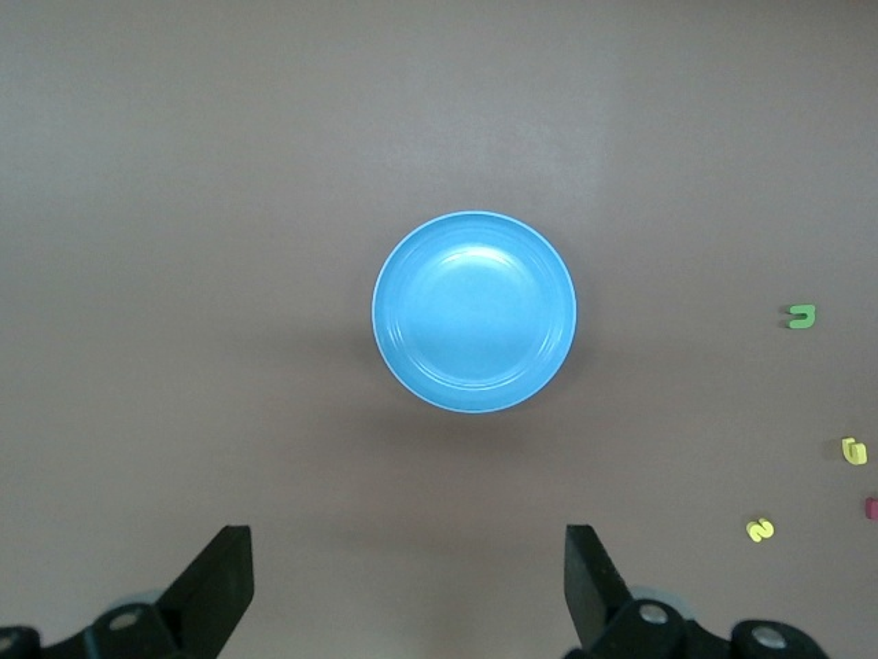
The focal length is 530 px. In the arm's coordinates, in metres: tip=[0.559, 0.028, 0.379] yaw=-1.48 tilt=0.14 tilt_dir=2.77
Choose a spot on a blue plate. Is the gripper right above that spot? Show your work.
Blue plate: at (473, 302)
Where the gripper would land: (456, 317)
Offset right in the picture ≈ 0.017 m
Offset up in the picture ≈ 0.014 m
Picture right, in the arm's axes = (cos(yaw), sin(yaw)) = (cos(-1.48), sin(-1.48)) = (0.091, -0.996)
Picture up, in the arm's axes = (-sin(yaw), cos(yaw)) = (0.996, 0.091)
Move = offset right × picture right + offset up × picture up = 0.017 × (0.091, -0.996) + 0.014 × (0.996, 0.091) = (0.015, -0.016) m
Goal = tip + move = (0.559, 0.028) + (0.015, -0.016) = (0.574, 0.012) m
Distance to move = √(0.015² + (-0.016)²) = 0.022 m
Lined up (within 0.02 m)? 0.022 ≥ 0.02, so no
